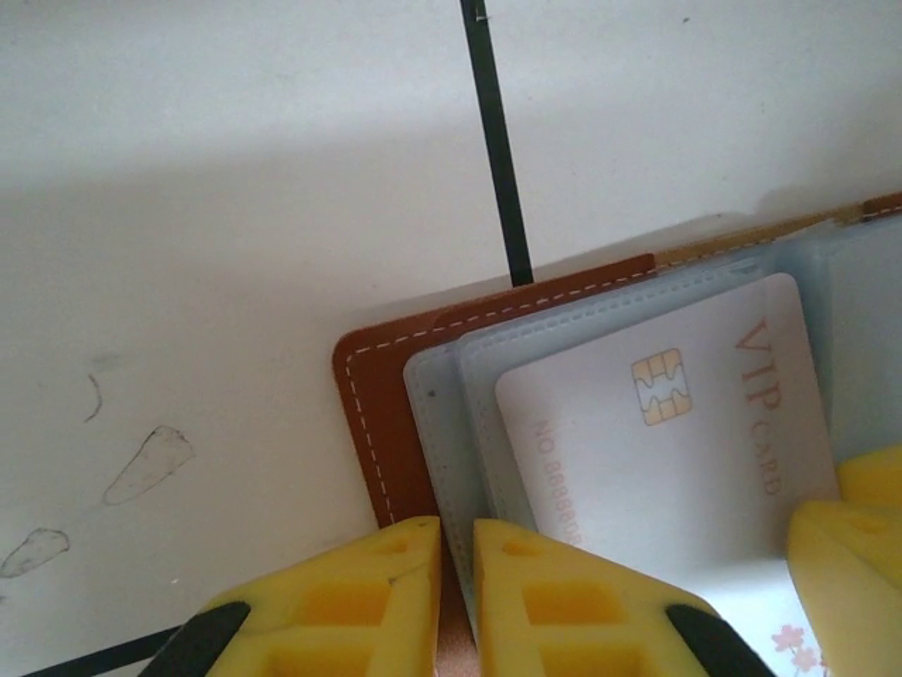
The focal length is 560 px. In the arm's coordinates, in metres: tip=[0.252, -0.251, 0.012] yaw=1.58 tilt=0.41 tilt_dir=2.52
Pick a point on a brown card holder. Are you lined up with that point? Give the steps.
Brown card holder: at (371, 356)
Going straight down, the gripper lands at: (455, 542)
Error right in the image ~ -0.014 m
Error up in the image ~ 0.031 m
Image right, in the arm's axes = (cos(yaw), sin(yaw)) = (cos(1.58), sin(1.58)) = (-0.009, 1.000)
Image up, in the arm's axes = (-sin(yaw), cos(yaw)) = (-1.000, -0.009)
Move = error right * image right + error up * image up = -0.014 * (-0.009, 1.000) + 0.031 * (-1.000, -0.009) = (-0.031, -0.014) m
Target = tip + move = (0.252, -0.251) + (-0.031, -0.014) = (0.221, -0.265) m
Length of the move = sqrt((-0.031)**2 + (-0.014)**2) = 0.034 m
Lined up (within 0.02 m)? 0.034 >= 0.02, so no
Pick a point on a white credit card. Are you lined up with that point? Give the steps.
White credit card: at (671, 444)
Going straight down, the gripper lands at: (455, 542)
Error right in the image ~ 0.034 m
Error up in the image ~ 0.017 m
Image right, in the arm's axes = (cos(yaw), sin(yaw)) = (cos(1.58), sin(1.58)) = (-0.009, 1.000)
Image up, in the arm's axes = (-sin(yaw), cos(yaw)) = (-1.000, -0.009)
Move = error right * image right + error up * image up = 0.034 * (-0.009, 1.000) + 0.017 * (-1.000, -0.009) = (-0.017, 0.034) m
Target = tip + move = (0.252, -0.251) + (-0.017, 0.034) = (0.235, -0.217) m
Length of the move = sqrt((-0.017)**2 + 0.034**2) = 0.038 m
Lined up (within 0.02 m)? 0.038 >= 0.02, so no
